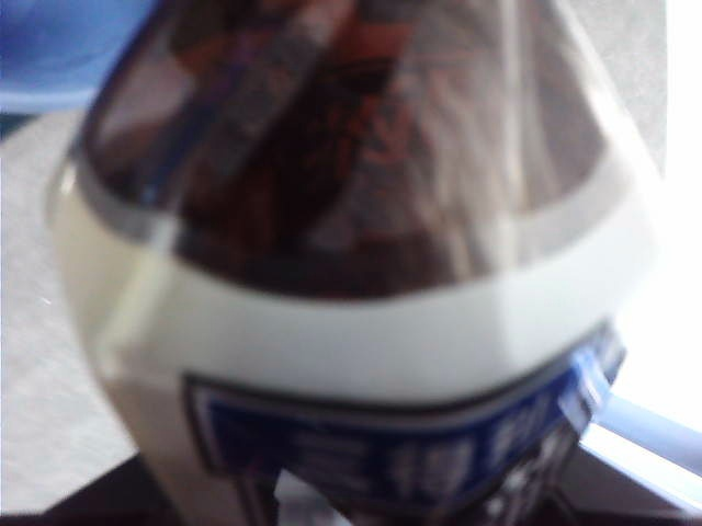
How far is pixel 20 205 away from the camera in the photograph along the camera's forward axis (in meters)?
0.181

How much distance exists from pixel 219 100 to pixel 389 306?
91 mm

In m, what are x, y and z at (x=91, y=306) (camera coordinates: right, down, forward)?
(-0.084, 0.014, 0.155)

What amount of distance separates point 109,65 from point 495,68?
17.6 cm

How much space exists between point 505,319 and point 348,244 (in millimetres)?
73

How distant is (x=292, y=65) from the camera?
18.4 centimetres

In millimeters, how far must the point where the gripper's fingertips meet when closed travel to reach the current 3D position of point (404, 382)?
27

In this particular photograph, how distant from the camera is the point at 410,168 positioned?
213 millimetres

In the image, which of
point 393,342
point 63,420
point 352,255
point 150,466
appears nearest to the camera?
point 150,466

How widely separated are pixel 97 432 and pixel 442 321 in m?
0.169

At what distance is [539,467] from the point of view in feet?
0.255

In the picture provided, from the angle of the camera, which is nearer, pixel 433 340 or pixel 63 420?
pixel 433 340

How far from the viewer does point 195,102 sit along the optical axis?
0.167m

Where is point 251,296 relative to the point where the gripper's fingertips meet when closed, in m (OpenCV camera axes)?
(-0.032, -0.020, 0.018)

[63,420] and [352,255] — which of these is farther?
[63,420]

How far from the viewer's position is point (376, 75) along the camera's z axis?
0.209 metres

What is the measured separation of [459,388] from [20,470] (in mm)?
202

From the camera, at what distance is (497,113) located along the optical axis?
0.252 meters

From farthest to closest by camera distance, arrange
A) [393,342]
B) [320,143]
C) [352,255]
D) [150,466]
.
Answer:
[320,143], [352,255], [393,342], [150,466]

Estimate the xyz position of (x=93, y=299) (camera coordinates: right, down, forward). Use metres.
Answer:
(-0.082, 0.012, 0.153)

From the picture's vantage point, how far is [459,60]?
23.5 cm

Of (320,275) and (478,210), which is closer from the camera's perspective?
(320,275)

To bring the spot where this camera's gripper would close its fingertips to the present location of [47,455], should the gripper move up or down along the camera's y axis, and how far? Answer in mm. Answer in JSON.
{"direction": "down", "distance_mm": 54}

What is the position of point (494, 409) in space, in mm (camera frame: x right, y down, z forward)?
(26, 29, 95)

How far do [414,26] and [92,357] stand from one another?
0.200m

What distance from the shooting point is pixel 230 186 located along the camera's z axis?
6.38 inches

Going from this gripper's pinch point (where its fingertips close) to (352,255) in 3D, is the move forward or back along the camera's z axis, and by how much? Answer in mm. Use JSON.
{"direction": "forward", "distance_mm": 43}
